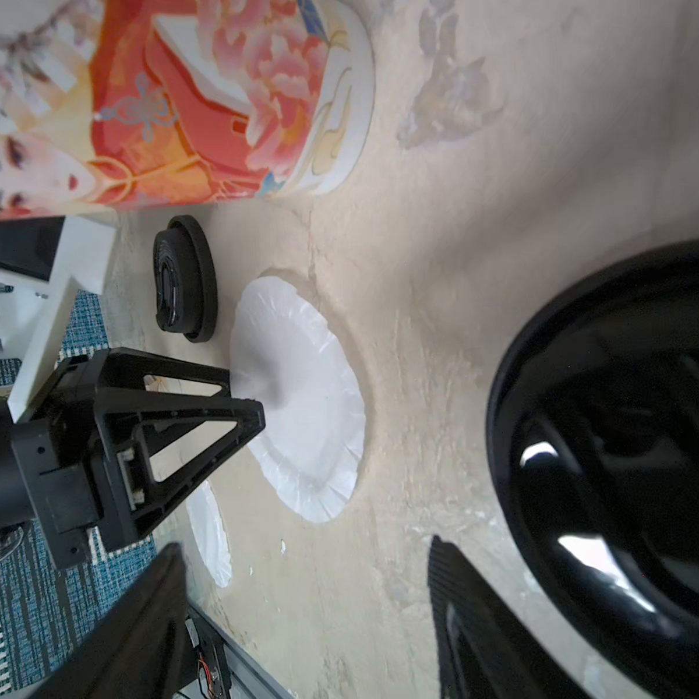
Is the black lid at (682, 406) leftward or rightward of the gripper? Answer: right
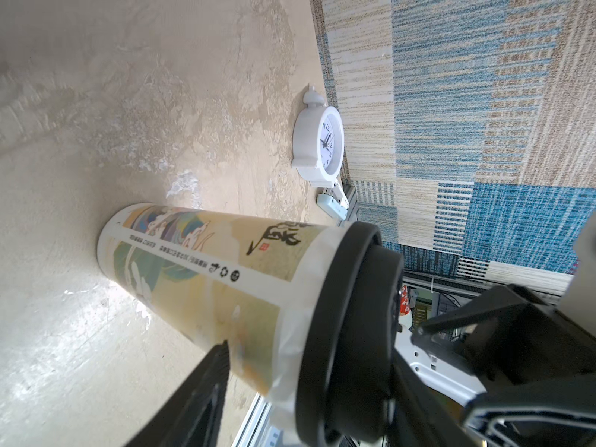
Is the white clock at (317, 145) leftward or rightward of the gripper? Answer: right
